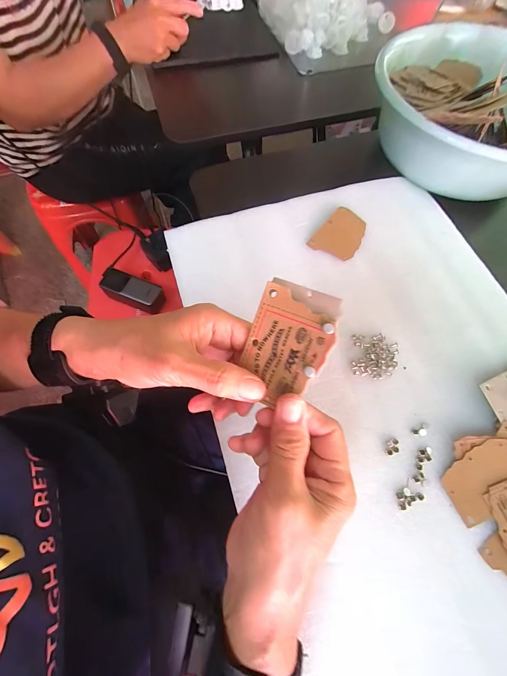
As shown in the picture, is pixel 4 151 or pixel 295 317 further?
pixel 4 151

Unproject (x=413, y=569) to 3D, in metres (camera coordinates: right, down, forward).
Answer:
(0.134, 0.194, 0.233)

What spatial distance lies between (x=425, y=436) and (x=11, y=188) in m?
2.077

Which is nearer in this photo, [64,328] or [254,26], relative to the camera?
[64,328]

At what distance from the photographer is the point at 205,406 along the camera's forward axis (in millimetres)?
208

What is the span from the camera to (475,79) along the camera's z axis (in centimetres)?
45.6

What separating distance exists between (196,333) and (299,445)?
0.320 ft

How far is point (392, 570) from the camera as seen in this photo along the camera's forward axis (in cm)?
23.2

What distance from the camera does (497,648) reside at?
214mm

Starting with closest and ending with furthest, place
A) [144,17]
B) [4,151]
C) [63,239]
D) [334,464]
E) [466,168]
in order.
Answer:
1. [334,464]
2. [466,168]
3. [144,17]
4. [4,151]
5. [63,239]

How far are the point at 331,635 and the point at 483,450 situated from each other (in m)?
0.201

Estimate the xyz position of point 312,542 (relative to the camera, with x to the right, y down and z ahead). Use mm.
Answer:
(33, 114, 155)

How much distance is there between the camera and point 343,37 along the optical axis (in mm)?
567

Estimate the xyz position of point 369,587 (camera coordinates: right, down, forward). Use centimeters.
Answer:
(9.5, 20.5, 22.9)

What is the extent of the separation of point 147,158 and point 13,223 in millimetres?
1358

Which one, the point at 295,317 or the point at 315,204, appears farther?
the point at 315,204

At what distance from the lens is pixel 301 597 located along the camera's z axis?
0.497 feet

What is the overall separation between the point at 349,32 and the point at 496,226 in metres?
0.495

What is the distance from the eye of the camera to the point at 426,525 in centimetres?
24.3

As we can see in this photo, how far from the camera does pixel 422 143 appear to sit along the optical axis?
334 mm

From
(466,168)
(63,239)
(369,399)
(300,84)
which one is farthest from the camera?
(63,239)

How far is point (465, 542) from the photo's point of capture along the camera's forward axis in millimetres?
239

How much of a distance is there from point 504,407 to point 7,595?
15.58 inches
